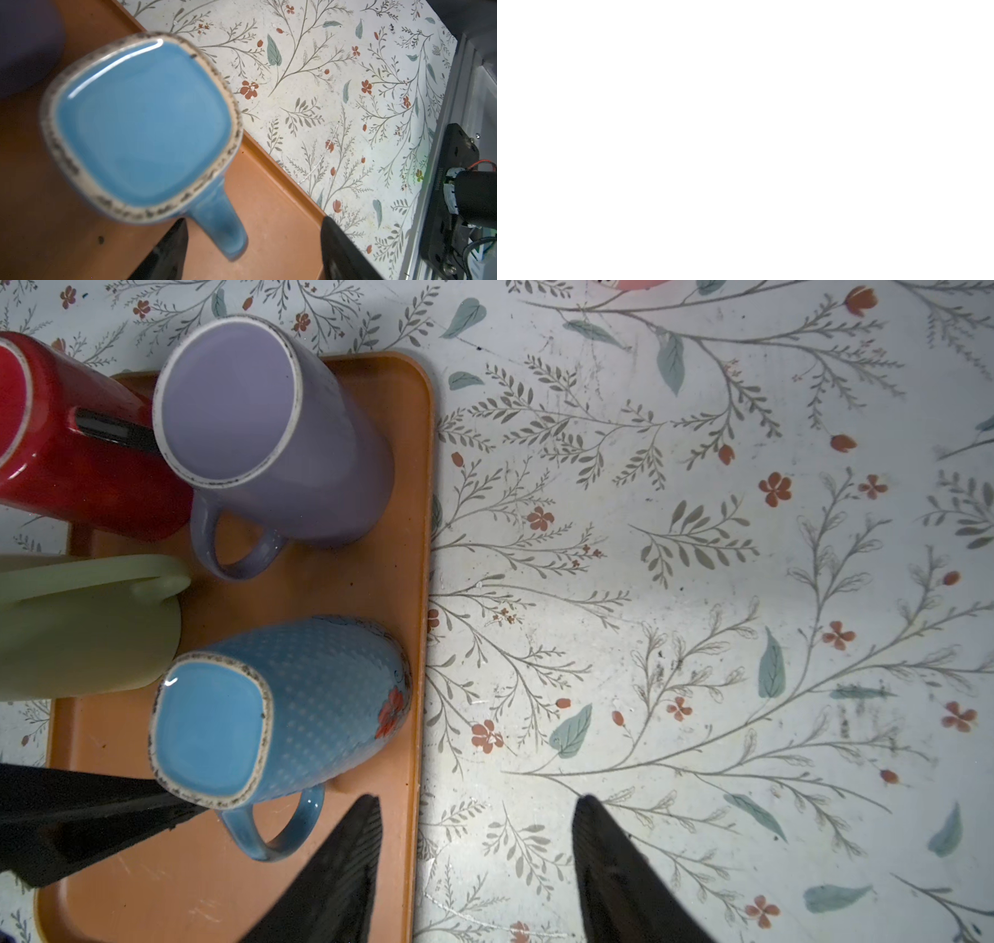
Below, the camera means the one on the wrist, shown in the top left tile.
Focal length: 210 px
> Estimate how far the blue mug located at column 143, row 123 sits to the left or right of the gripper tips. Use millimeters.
33 left
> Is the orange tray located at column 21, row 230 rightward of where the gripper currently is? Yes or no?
no
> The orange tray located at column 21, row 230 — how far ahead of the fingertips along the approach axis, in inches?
0.7
